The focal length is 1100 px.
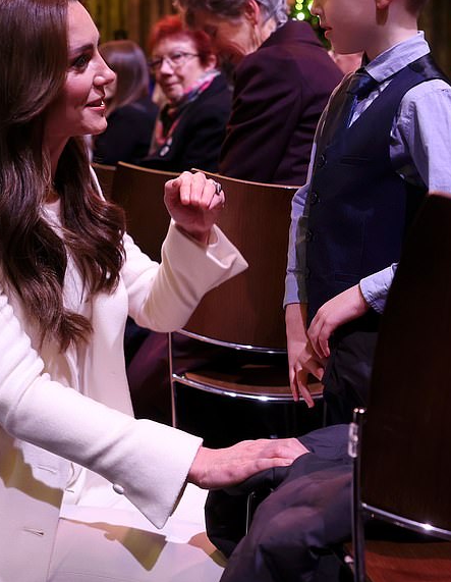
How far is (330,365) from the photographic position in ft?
7.05

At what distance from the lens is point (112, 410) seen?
189 centimetres

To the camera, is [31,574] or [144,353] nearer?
[31,574]

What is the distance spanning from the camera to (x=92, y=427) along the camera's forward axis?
1841 mm

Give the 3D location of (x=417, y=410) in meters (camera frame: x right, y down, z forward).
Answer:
(0.26, 0.16, 1.49)

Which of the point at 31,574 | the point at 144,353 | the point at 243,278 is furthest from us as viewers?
the point at 144,353

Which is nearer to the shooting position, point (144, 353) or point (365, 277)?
point (365, 277)

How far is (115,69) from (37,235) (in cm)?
490

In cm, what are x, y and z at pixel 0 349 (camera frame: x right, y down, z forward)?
(-38, 10, 186)

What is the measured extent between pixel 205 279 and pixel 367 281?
0.38 meters

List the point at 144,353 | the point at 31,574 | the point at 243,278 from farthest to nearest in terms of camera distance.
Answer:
the point at 144,353
the point at 243,278
the point at 31,574

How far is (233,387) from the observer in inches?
117

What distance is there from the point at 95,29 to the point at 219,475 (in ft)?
2.81

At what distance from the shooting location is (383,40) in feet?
7.10

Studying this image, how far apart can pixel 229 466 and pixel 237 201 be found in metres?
1.20

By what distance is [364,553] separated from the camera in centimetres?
171

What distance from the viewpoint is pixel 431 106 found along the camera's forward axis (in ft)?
6.61

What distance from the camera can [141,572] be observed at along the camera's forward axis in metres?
2.02

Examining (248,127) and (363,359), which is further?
(248,127)

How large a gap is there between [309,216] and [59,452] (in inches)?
29.2

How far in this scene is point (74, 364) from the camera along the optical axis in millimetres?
2096

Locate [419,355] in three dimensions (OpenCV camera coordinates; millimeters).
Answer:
(258, 85, 1467)

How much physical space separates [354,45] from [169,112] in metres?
3.63
